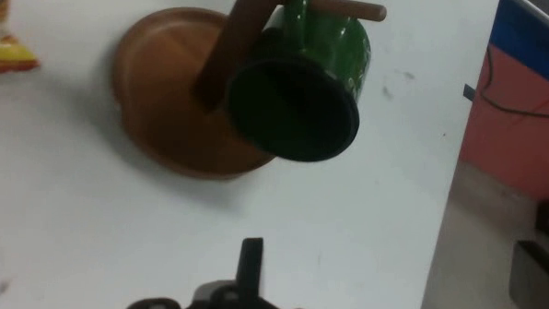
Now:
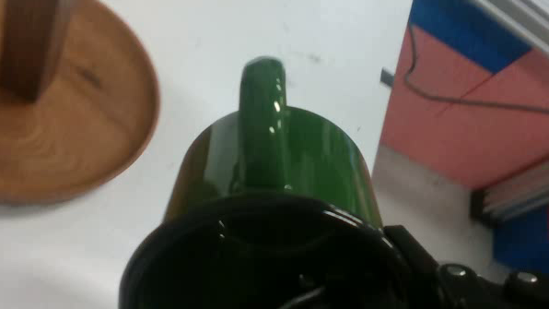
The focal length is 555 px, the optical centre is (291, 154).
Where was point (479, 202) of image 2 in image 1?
[545, 214]
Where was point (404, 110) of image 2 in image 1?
[475, 121]
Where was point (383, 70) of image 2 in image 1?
[465, 86]
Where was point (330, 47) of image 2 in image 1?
[421, 66]
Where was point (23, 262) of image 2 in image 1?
[207, 216]
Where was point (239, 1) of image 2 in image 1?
hidden
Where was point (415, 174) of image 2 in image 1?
[483, 183]
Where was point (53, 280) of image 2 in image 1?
[227, 231]
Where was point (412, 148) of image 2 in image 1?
[481, 157]
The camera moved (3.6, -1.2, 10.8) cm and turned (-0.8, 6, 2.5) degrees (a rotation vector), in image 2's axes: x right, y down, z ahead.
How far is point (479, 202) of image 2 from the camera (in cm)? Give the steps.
In image 1: (545, 214)
Lens distortion: small
Corrected for the turn = (545, 214) rotated by (0.8, -6, -2.5) degrees = (480, 194)
Shift in y = 194 − 202 = -8 px, too small to triangulate
Depth ≈ 129.8 cm
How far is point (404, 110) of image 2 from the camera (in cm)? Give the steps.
In image 1: (475, 121)
Lens distortion: small
Corrected for the turn = (475, 121) rotated by (0.8, -6, -2.5) degrees = (411, 108)
Shift in x = 411 − 404 = 7 px, too small to triangulate
Depth ≈ 112.9 cm
